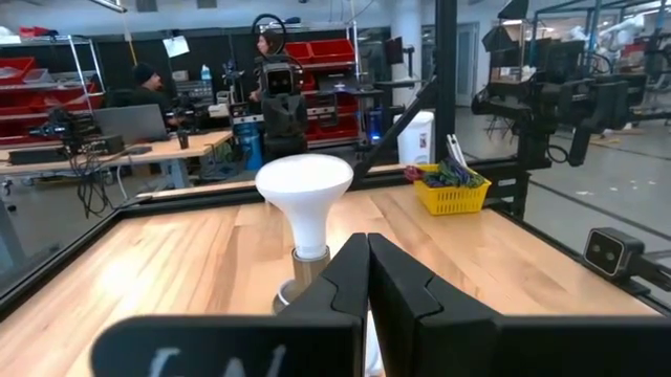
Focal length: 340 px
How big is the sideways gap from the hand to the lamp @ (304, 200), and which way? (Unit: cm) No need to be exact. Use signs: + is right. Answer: -4
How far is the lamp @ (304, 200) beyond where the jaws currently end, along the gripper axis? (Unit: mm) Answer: 178
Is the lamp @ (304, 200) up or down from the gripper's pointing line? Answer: down
